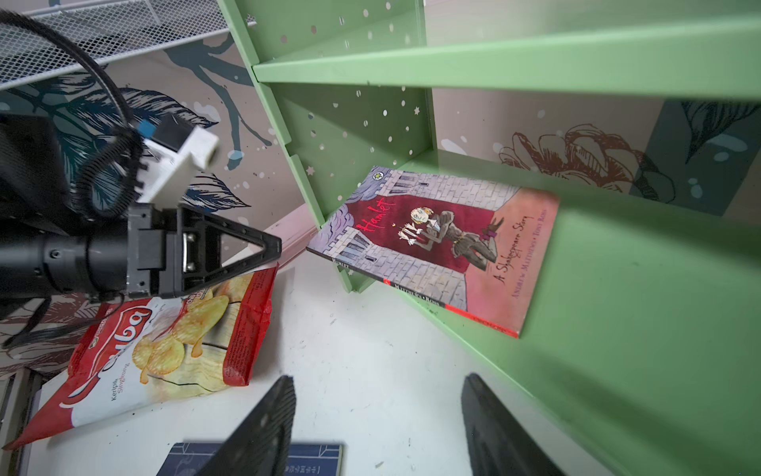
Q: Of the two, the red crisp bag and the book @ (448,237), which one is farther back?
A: The red crisp bag.
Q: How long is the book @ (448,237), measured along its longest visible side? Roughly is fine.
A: 19 cm.
